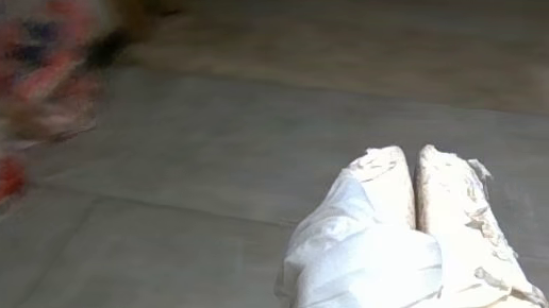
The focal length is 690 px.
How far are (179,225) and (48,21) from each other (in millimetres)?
465

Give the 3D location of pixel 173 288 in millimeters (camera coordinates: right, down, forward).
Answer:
(-148, 203, 1038)

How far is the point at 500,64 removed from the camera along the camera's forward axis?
136.4 cm

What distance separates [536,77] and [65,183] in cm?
90.6

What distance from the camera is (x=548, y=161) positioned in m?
1.134

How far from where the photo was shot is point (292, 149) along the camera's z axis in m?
1.249

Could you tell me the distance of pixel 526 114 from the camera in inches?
48.67

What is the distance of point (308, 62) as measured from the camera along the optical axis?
145.6 cm

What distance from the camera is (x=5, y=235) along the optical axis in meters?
1.178

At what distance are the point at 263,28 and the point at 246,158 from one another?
0.446m

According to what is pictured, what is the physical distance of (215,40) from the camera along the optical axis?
1.566 metres

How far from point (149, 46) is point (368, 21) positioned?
1.602ft

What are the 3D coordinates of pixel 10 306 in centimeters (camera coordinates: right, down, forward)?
(-39.2, 23.1, 105.8)

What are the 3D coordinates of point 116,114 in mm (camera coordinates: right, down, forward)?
(-305, -74, 1399)

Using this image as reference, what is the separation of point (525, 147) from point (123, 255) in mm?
700

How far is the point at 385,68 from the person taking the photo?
1.401 m

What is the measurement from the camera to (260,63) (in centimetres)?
147.7

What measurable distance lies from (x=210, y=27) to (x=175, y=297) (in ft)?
2.520
